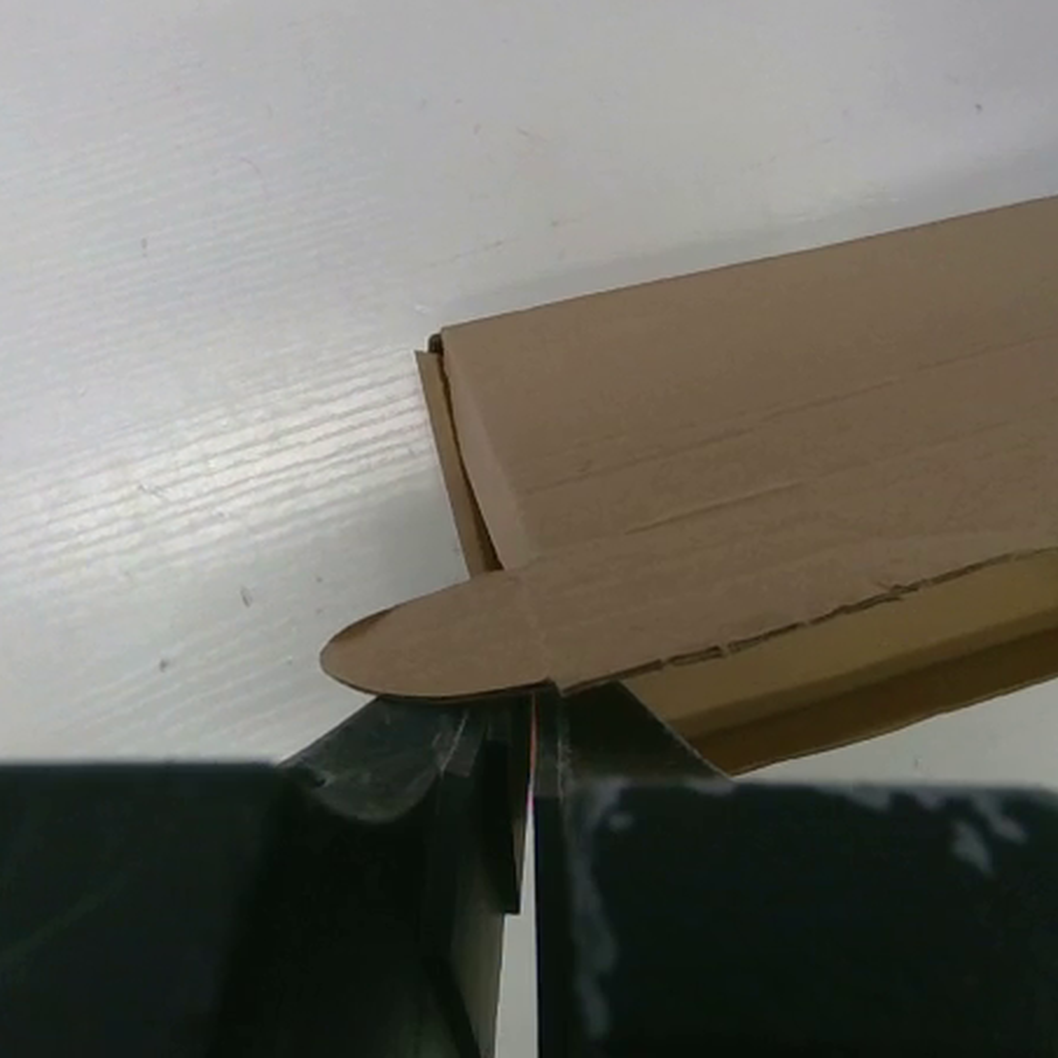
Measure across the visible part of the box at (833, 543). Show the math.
True span ≈ 13.7 cm
Edge pixels: (774, 261), (874, 732)
Span in pixels = sqrt((874 - 774)^2 + (732 - 261)^2) = 481 px
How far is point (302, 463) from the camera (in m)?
0.261
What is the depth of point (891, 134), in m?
0.282
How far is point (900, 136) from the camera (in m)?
0.282
